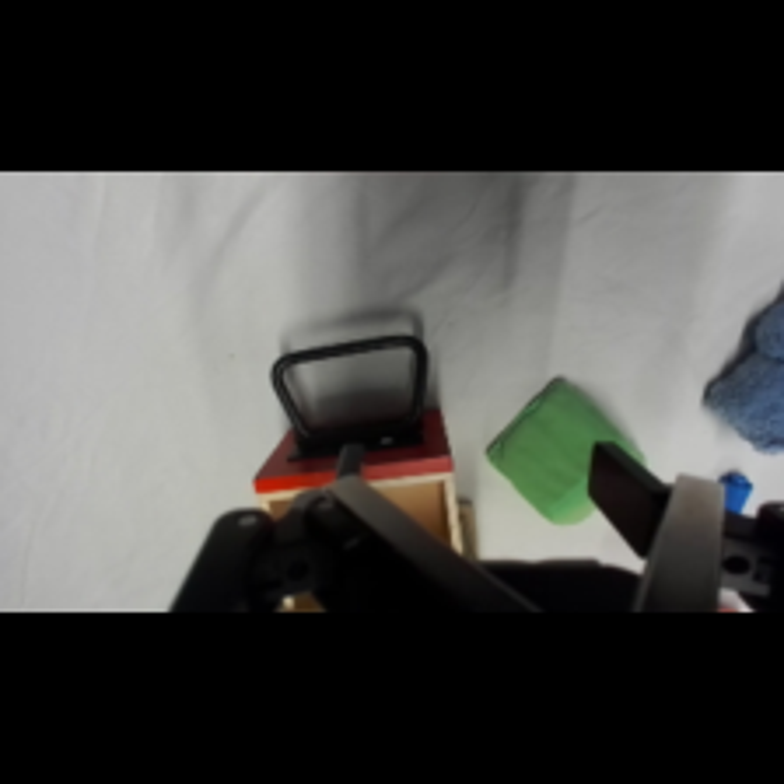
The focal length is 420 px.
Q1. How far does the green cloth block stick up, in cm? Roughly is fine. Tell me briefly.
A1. It stands 5 centimeters high.

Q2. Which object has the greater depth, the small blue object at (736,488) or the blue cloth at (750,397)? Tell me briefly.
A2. The small blue object sits farther back.

